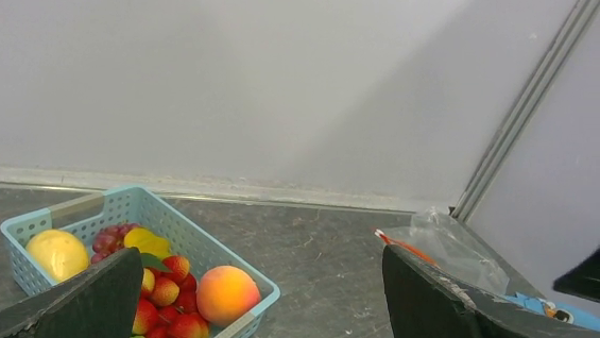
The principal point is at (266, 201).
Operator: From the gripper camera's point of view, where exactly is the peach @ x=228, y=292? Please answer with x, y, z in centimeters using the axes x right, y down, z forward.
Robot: (-4.5, 10.9, 49.6)
